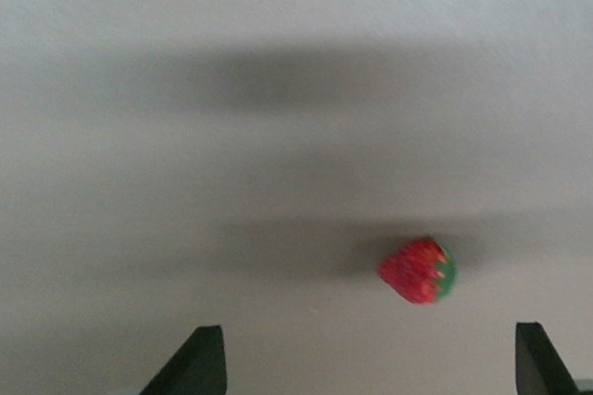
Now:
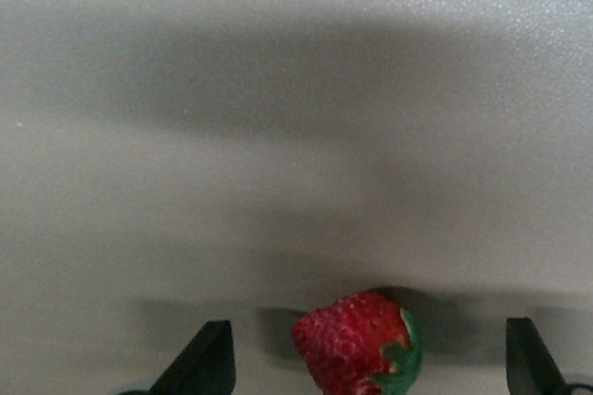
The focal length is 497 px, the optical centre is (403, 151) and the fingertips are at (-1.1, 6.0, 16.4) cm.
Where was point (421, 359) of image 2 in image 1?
[456, 267]
